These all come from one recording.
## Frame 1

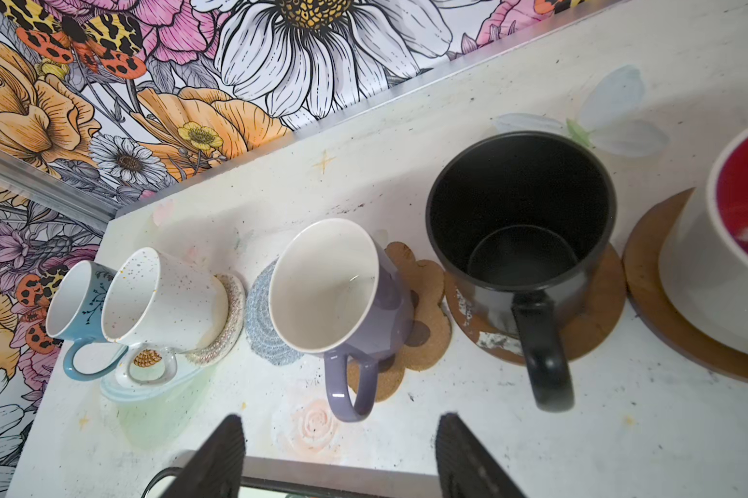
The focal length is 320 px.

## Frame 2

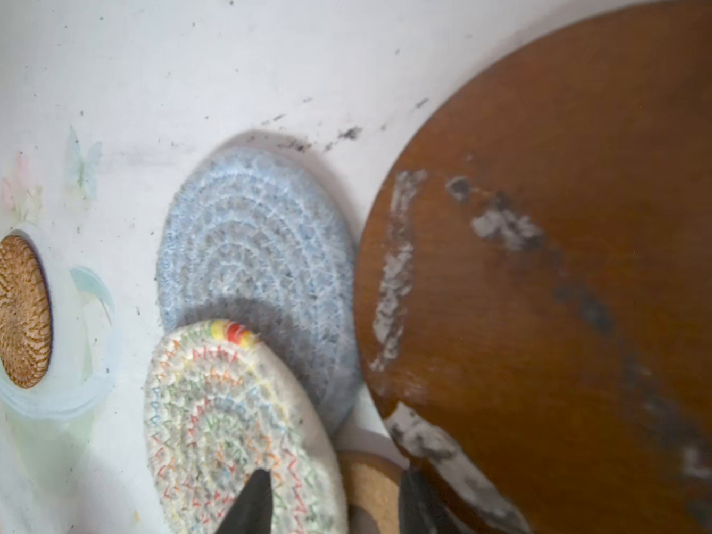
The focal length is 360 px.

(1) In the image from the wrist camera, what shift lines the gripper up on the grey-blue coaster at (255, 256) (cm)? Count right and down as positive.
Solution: [-2.7, -3.7]
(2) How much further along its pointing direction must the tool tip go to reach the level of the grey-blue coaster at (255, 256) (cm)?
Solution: 5.9
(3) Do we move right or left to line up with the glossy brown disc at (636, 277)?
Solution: right
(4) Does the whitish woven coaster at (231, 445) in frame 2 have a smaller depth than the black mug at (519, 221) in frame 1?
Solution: yes
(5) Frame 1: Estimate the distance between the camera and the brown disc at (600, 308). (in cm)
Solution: 20.1
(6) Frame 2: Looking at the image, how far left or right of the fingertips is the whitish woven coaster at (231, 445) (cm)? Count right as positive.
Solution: -3.7
